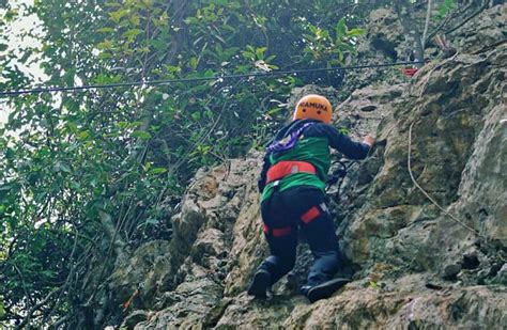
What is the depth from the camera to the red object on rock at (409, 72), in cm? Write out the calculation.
Edge pixels: (401, 70), (418, 70)
Real span across the line of sight ~ 14.9 cm
Apparent span = 418 - 401 = 17 px
Focal length ~ 720 px
Distance from the camera = focal length * real span / apparent span = 720 * 14.9 / 17 = 631.1 cm
